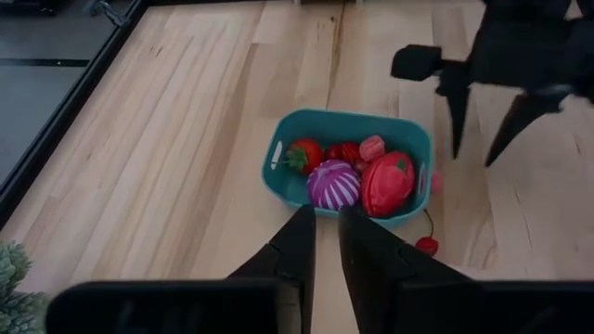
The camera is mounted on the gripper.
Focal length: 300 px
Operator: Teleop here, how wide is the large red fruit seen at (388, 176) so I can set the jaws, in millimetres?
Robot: ~50 mm
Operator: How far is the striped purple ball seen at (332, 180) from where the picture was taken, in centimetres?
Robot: ~29.6 cm
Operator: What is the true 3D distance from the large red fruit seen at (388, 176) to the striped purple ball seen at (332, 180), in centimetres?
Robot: ~5.3 cm
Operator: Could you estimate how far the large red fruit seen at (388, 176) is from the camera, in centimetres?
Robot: ~28.6 cm
